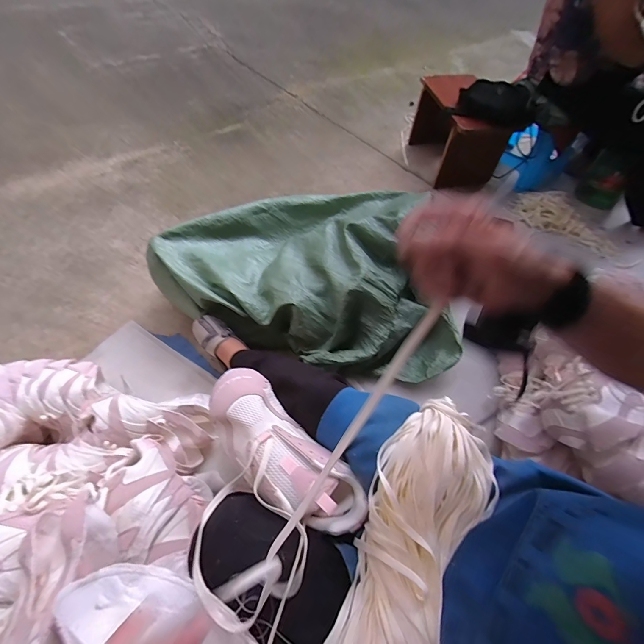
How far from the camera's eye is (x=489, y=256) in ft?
0.722

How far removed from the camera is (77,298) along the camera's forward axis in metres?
1.027

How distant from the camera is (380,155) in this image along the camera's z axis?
62.21 inches

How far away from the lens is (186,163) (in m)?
1.503

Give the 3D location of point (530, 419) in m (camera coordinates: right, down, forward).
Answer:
(0.457, 0.214, 0.714)

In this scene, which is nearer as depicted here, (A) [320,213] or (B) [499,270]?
(B) [499,270]

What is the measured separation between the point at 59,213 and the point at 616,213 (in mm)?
2254

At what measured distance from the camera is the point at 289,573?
0.339 m

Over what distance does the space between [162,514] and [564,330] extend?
61.2 cm

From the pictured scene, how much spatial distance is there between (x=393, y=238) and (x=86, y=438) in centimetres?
80.8

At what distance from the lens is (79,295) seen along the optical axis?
1.033m

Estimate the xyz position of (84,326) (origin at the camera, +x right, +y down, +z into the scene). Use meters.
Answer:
(-0.704, 0.013, 0.969)

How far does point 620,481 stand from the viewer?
0.523 m

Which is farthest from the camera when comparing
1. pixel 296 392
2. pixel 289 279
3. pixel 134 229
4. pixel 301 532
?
pixel 134 229

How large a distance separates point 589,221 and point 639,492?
1168 mm

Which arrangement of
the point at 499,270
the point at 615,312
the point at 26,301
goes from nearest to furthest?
the point at 499,270 → the point at 615,312 → the point at 26,301

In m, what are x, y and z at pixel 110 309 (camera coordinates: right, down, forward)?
(-0.651, -0.039, 1.005)

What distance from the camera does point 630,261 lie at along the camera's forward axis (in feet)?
3.836

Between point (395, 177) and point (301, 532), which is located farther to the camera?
point (395, 177)

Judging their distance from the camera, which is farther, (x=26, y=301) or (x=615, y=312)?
(x=26, y=301)

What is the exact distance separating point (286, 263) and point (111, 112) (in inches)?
74.11

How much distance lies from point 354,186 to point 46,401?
52.07 inches

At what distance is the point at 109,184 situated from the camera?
4.494 ft
